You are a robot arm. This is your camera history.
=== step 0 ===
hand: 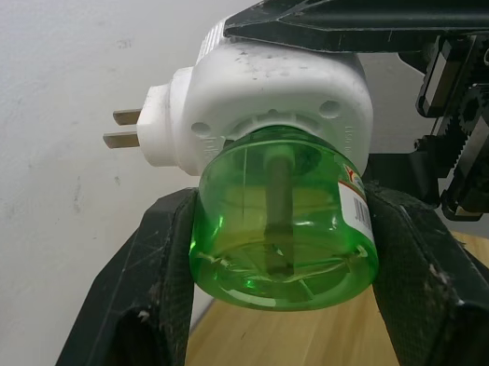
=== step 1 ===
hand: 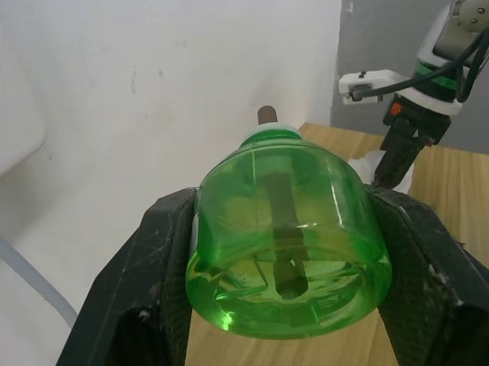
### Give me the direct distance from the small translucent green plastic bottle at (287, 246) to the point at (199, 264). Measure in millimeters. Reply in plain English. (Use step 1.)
The distance is about 17 millimetres.

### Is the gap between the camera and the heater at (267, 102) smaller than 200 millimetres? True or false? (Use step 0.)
true

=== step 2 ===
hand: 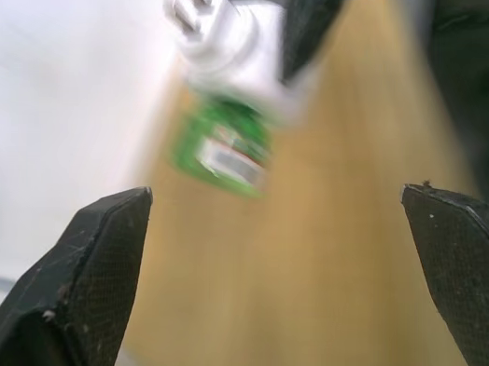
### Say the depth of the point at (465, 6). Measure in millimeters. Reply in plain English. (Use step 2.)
Its depth is about 846 millimetres.

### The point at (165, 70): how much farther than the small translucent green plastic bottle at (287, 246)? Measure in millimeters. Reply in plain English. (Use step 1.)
The point at (165, 70) is 221 millimetres farther back.

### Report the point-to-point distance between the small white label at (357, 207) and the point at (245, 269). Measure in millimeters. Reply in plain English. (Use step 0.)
That's roughly 27 millimetres.

